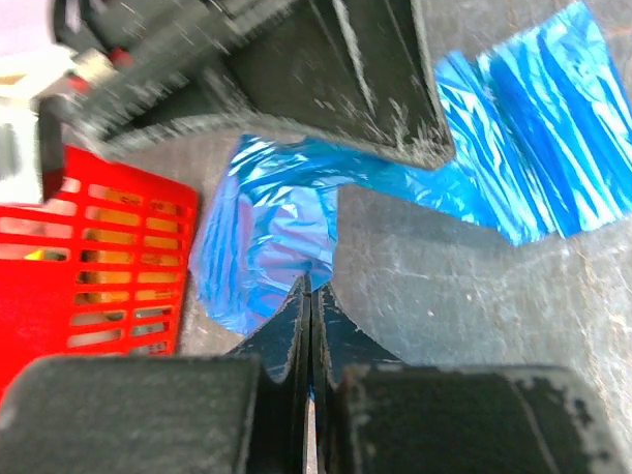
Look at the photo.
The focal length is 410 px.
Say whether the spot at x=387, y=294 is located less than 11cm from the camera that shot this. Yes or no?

No

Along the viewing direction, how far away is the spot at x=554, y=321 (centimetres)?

21.9

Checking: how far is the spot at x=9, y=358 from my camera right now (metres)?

0.240

